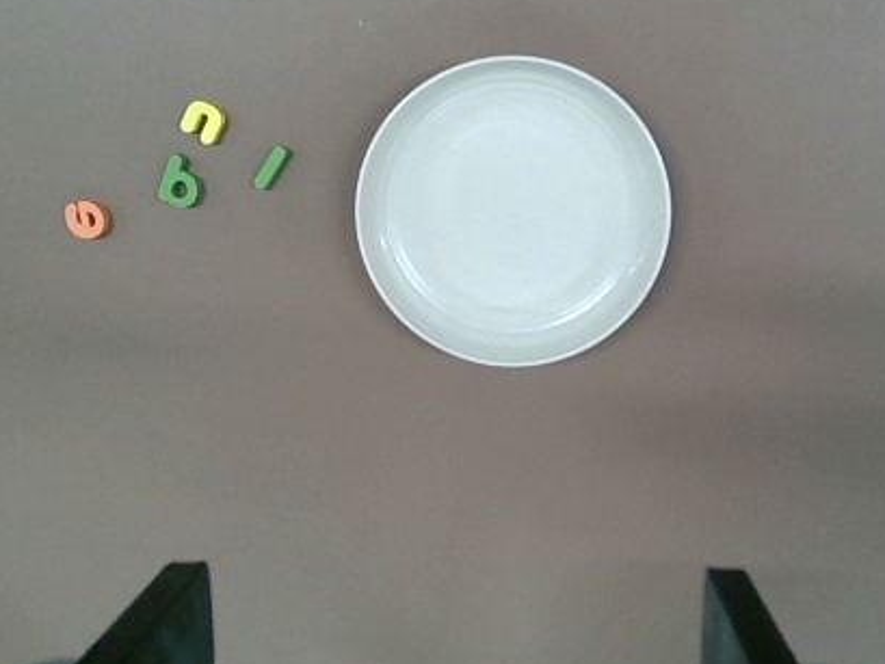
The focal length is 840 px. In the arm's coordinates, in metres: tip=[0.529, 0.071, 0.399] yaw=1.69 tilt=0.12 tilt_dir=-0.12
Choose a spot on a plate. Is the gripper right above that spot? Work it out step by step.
Plate: at (511, 191)
Where the gripper would land: (514, 235)
Error right in the image ≈ -0.002 m
Error up in the image ≈ 0.029 m
Image right, in the arm's axes = (cos(yaw), sin(yaw)) = (cos(1.69), sin(1.69)) = (-0.119, 0.993)
Image up, in the arm's axes = (-sin(yaw), cos(yaw)) = (-0.993, -0.119)
Move = error right × image right + error up × image up = -0.002 × (-0.119, 0.993) + 0.029 × (-0.993, -0.119) = (-0.029, -0.005) m
Target = tip + move = (0.529, 0.071) + (-0.029, -0.005) = (0.500, 0.066) m
Length of the move = √((-0.029)² + (-0.005)²) = 0.029 m
Lined up (within 0.02 m)? 0.029 ≥ 0.02, so no
